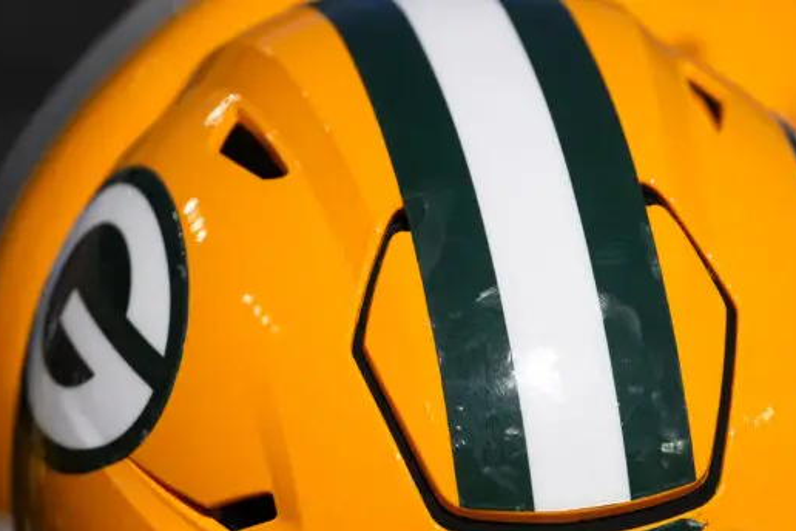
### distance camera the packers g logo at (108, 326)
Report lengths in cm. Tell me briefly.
Maybe 54.9 cm.

